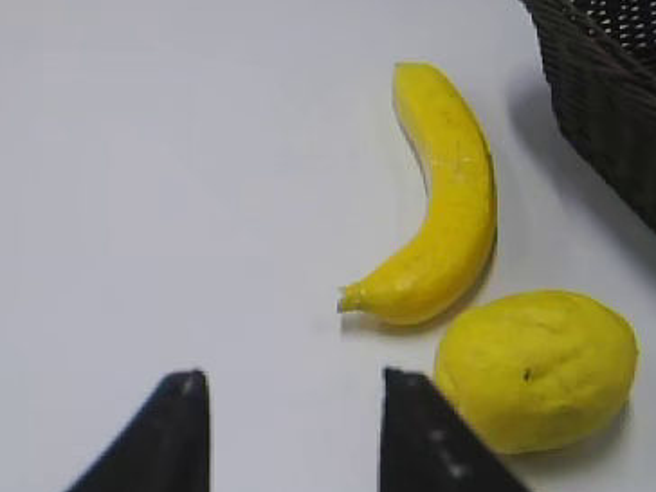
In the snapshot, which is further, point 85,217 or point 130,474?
point 85,217

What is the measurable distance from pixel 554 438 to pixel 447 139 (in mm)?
177

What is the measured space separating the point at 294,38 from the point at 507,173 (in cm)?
18.0

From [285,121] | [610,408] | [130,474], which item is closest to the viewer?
[130,474]

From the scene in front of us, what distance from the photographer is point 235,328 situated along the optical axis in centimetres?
43.4

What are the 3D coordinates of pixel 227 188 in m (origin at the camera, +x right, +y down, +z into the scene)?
(-0.057, -0.033, 0.497)

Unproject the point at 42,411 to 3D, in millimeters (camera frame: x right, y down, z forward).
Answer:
(-132, 76, 407)

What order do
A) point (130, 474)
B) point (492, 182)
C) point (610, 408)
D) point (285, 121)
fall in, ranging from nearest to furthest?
point (130, 474), point (610, 408), point (492, 182), point (285, 121)

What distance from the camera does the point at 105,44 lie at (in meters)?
0.590

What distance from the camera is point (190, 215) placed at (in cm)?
48.5

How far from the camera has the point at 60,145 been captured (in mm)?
525

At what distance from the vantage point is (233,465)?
0.387m

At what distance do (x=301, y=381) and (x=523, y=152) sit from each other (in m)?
0.194

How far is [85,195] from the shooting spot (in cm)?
49.7

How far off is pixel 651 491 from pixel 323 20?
14.29 inches

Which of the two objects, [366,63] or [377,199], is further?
[366,63]

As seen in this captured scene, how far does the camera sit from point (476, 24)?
589 millimetres

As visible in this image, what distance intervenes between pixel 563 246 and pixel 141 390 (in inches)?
8.81

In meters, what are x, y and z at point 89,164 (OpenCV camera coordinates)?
(-0.141, -0.048, 0.514)

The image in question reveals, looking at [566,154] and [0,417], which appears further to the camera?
[566,154]

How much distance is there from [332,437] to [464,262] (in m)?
0.103

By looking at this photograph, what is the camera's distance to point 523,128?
1.709 feet

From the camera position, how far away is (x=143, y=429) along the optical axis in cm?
9.9
